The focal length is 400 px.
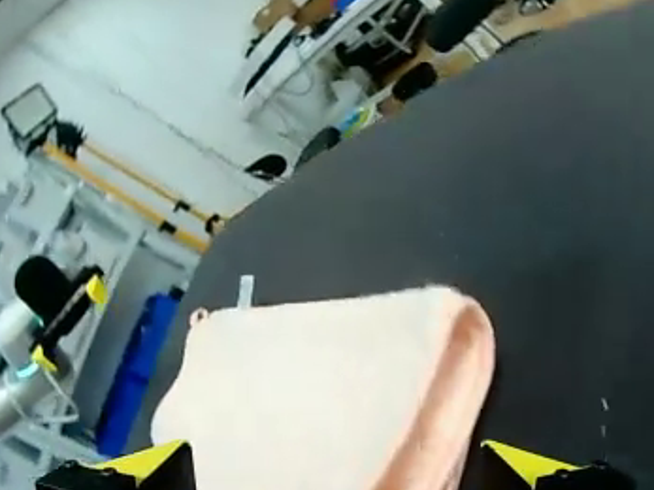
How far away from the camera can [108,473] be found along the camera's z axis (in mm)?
65

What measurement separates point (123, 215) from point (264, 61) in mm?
1283

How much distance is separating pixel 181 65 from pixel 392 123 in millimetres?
2552

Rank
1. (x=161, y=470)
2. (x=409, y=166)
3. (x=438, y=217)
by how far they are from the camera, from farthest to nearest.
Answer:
(x=409, y=166) > (x=438, y=217) > (x=161, y=470)

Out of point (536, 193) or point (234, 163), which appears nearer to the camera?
point (536, 193)

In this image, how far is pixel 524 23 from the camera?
1.76 meters

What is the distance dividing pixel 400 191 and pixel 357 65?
2.82 metres

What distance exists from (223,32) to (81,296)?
2754 mm

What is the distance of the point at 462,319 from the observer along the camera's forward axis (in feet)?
0.52

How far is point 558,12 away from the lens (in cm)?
156.0

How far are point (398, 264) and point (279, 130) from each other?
256.9 centimetres

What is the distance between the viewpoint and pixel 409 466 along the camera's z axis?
134 millimetres

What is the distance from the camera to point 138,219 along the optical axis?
6.438ft

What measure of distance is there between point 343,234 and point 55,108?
2375 mm

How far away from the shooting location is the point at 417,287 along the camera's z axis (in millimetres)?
234

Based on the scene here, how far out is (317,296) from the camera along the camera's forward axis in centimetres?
33.2

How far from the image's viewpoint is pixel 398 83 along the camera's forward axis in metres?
1.81

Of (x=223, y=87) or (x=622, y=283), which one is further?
(x=223, y=87)

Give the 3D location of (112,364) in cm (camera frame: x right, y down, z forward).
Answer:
(-122.9, 62.8, 194.2)

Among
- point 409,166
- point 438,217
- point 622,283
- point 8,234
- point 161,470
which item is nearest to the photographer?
point 161,470

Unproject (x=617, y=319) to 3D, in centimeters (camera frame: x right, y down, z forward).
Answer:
(11.0, 2.3, 12.0)

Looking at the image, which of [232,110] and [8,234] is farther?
[232,110]

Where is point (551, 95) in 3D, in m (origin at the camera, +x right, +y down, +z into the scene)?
(0.147, -0.108, 0.224)
